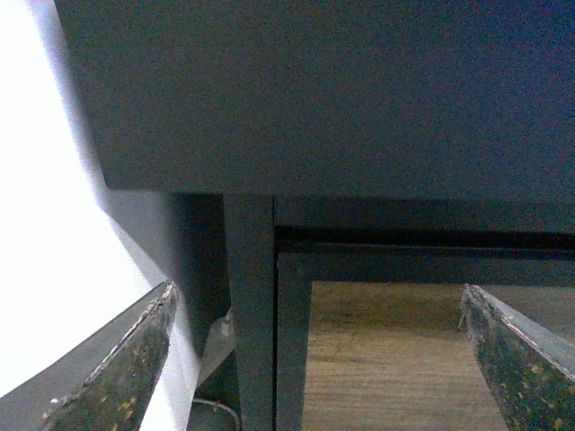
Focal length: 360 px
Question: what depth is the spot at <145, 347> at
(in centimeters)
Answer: 8.2 centimeters

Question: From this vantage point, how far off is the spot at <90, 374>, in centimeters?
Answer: 6.5 centimeters

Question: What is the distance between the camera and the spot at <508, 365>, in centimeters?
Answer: 8.2 centimeters

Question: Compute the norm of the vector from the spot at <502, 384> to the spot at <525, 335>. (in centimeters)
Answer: 1.5 centimeters

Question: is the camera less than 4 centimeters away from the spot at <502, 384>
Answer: no

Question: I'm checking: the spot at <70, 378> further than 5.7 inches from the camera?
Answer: no

